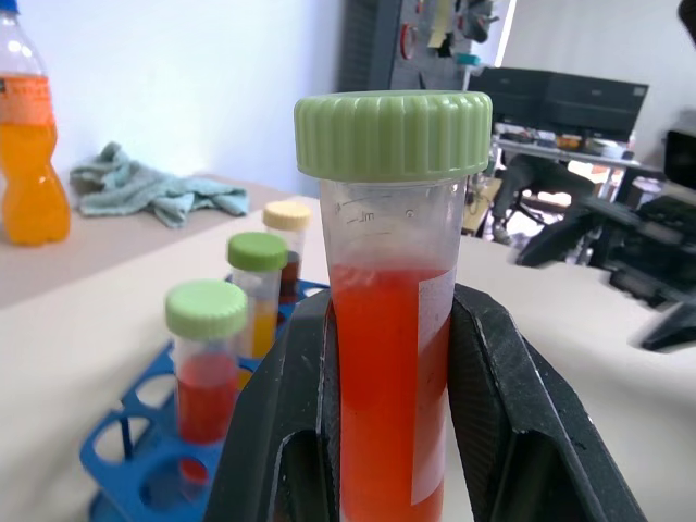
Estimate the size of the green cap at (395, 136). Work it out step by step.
Real size: about 3.3 cm
Opposite edges: (296, 136), (489, 136)
Size in pixels = 489 - 296 = 193 px
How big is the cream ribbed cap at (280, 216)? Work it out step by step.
Real size: about 3.3 cm
Opposite edges: (263, 216), (310, 216)
Size in pixels = 310 - 263 = 47 px
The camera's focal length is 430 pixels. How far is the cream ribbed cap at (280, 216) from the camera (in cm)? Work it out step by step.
Depth = focal length * real size / size in pixels = 430 * 3.3 / 47 = 30.2 cm
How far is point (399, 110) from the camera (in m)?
0.07
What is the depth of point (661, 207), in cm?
23.5
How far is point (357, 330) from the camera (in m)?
0.08
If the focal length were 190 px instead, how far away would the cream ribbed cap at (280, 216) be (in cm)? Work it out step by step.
Depth = focal length * real size / size in pixels = 190 * 3.3 / 47 = 13.3 cm
